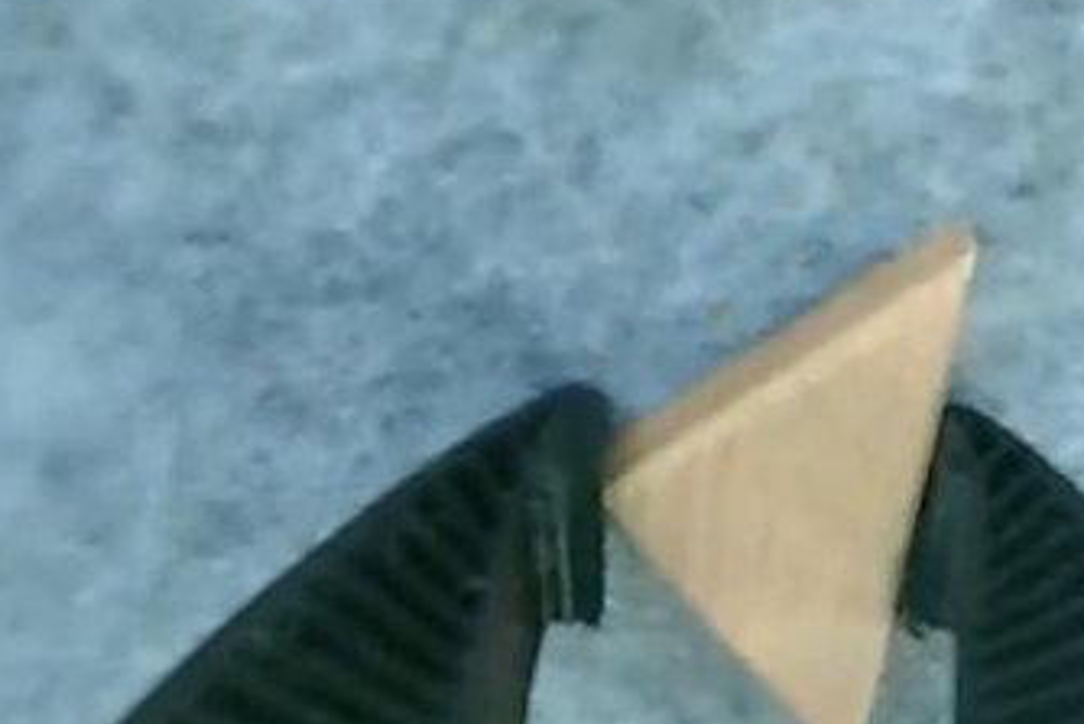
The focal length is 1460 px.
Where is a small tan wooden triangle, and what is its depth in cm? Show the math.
Position in the image: (767, 491)
Edge pixels: (620, 435), (918, 503)
Size in pixels = sqrt((918 - 620)**2 + (503 - 435)**2) = 306 px
Actual size ~ 2.2 cm
Distance = focal length * actual size / size in pixels = 1460 * 2.2 / 306 = 10.5 cm
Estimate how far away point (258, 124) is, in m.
0.098
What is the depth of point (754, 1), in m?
0.094
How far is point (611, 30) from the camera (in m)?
0.095
